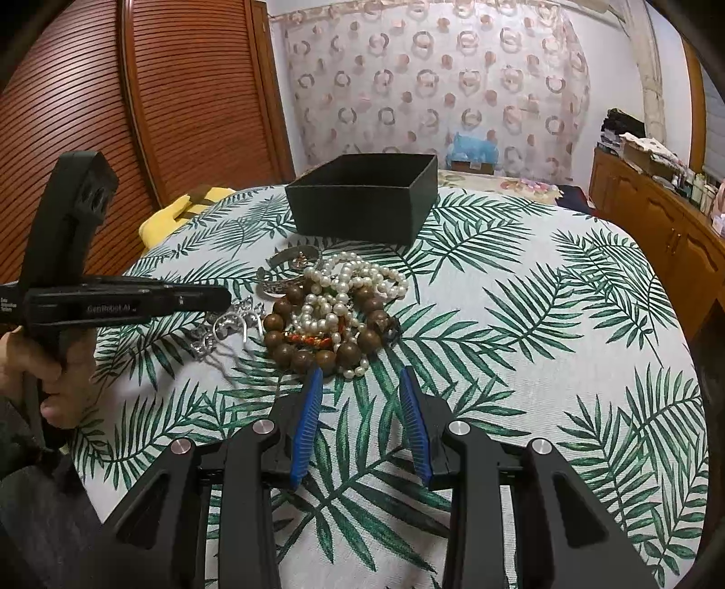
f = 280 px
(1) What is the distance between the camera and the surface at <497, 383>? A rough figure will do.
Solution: around 14 centimeters
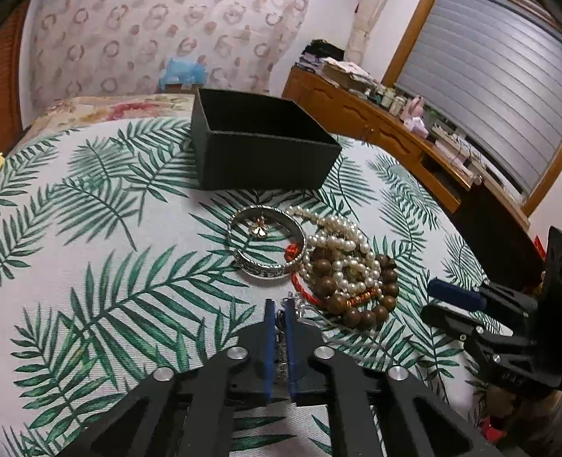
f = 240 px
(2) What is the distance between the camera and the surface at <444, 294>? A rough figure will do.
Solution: around 17 centimeters
